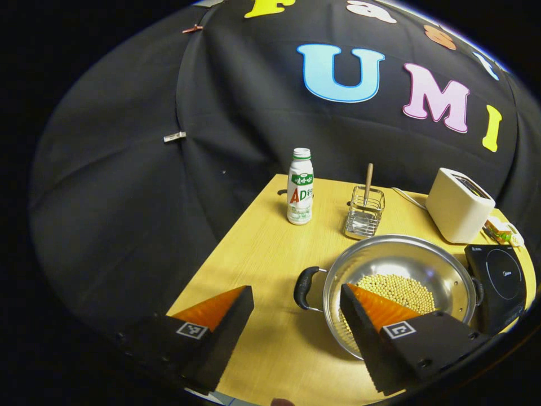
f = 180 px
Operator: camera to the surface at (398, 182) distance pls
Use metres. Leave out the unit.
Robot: 0.67
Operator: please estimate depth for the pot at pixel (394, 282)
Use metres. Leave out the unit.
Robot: 0.24
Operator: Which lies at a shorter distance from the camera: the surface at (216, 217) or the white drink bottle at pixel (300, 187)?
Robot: white drink bottle at pixel (300, 187)
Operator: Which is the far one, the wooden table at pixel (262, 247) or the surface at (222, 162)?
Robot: surface at (222, 162)
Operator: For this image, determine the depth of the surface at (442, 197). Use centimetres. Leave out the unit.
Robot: 36
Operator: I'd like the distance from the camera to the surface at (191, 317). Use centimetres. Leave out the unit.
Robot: 9
